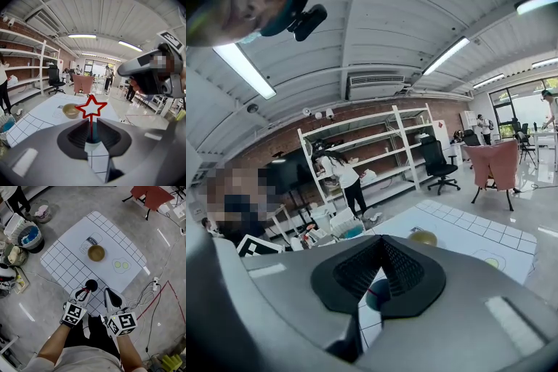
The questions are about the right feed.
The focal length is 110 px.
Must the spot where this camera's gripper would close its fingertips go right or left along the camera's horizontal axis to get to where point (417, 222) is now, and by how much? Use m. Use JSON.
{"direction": "right", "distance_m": 0.223}

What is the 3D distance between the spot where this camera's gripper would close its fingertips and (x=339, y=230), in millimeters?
1345

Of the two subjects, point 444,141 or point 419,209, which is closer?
point 419,209

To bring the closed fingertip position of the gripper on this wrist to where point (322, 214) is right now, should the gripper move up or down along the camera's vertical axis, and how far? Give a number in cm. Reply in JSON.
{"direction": "down", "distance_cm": 45.7}

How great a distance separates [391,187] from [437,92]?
3364 mm

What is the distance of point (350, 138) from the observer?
8.325 feet

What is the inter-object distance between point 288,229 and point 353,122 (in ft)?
9.708

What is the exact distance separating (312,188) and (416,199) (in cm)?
237.0

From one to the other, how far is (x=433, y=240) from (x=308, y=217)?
8.981ft

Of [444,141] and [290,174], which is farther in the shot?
[444,141]

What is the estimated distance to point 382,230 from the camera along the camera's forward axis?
1.816ft

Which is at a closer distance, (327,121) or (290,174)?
(290,174)

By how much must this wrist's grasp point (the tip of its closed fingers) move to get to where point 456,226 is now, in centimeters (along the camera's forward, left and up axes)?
(26.8, -34.9, -12.8)

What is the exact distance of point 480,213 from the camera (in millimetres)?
1019

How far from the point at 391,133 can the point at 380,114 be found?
0.459m

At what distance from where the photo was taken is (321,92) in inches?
77.02

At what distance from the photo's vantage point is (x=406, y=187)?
2.392 m

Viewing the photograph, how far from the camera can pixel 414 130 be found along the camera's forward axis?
255.8cm

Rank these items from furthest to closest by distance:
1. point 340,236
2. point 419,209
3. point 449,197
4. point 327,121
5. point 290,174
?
1. point 327,121
2. point 290,174
3. point 449,197
4. point 340,236
5. point 419,209

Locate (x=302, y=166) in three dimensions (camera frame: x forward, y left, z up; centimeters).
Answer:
(203.0, 139.6, 37.7)

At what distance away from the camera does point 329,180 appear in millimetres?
2218

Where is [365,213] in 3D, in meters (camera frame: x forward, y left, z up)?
(1.549, 0.101, -0.388)

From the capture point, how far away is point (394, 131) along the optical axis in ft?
7.058

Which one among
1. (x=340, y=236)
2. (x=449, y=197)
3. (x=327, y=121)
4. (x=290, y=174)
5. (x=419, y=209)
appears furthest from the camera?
(x=327, y=121)

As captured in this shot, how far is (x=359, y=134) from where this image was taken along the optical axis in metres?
2.566

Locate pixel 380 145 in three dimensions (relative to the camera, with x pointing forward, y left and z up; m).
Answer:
(2.671, -0.219, 1.040)

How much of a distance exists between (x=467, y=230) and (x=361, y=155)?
100.18 inches
